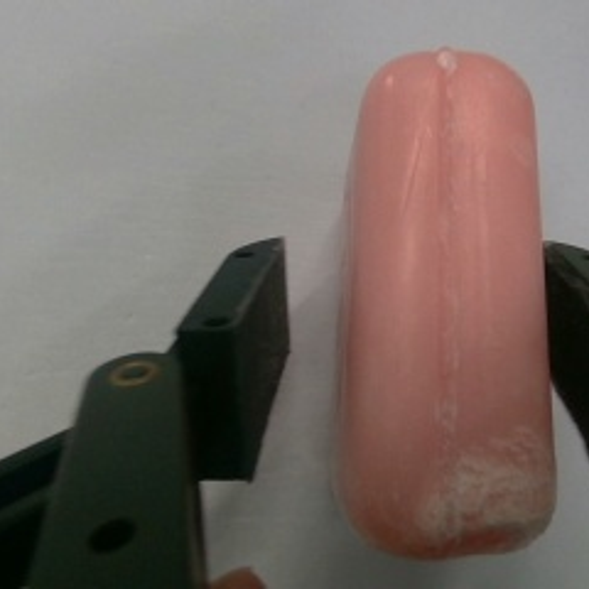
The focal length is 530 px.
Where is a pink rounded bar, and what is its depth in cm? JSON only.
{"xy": [445, 472], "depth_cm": 6.8}
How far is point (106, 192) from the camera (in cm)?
12.5
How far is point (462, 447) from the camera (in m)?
0.07
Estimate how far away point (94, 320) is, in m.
0.12
